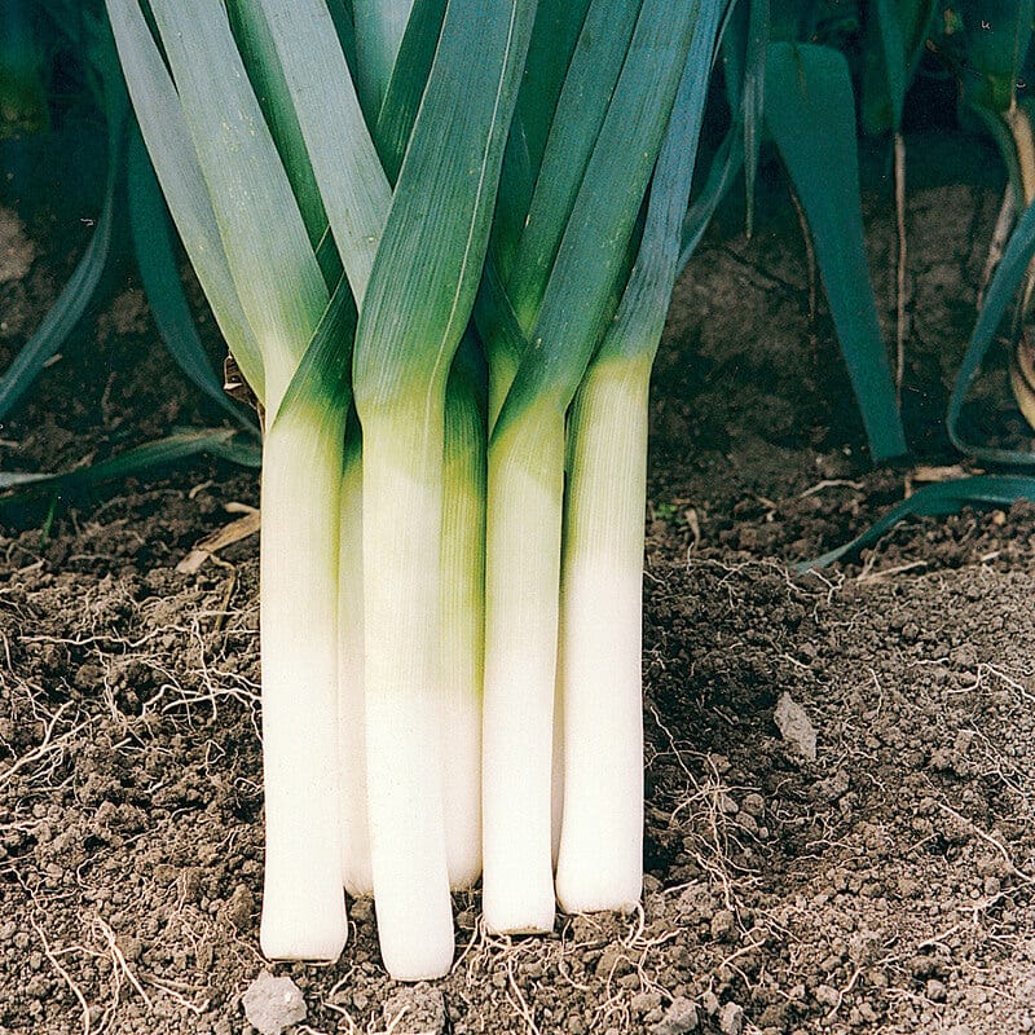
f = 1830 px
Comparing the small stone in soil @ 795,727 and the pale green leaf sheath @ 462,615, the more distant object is the small stone in soil.
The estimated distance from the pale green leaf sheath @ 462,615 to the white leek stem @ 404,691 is 5.3 centimeters.
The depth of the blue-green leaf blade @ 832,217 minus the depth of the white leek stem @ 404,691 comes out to 29.7 centimeters.
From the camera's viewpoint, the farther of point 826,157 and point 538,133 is point 826,157.
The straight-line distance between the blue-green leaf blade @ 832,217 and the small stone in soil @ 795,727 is 33.6 centimeters.
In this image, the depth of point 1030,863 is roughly 95.2 centimeters.
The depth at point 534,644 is 88.1 centimeters.
